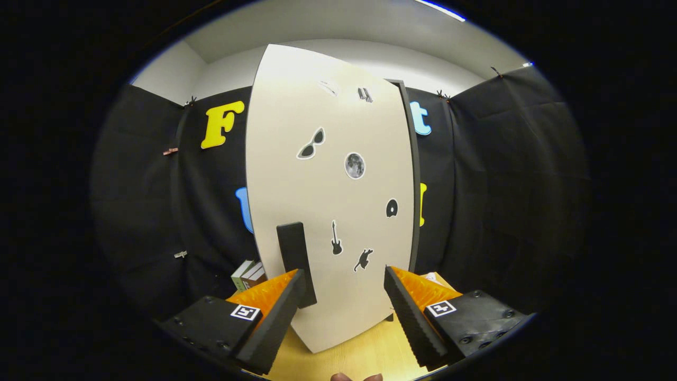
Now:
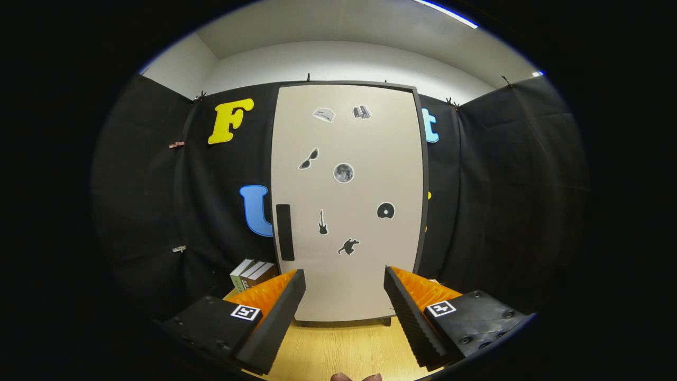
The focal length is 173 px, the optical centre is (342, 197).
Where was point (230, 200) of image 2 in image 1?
[226, 204]
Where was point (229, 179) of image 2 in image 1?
[224, 183]
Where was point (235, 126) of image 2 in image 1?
[226, 129]
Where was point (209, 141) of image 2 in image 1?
[202, 145]
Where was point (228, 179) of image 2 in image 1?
[223, 182]
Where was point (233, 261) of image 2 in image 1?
[234, 264]
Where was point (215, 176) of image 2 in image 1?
[208, 179]
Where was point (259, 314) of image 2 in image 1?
on the gripper
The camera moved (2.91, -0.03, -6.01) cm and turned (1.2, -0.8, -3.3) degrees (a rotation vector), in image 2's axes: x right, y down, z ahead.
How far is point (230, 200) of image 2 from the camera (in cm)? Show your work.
In image 1: (226, 204)
Lens distortion: too large to triangulate
Depth ~ 79.2 cm
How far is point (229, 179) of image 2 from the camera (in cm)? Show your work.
In image 1: (224, 183)
Lens distortion: too large to triangulate
Depth ~ 78.2 cm
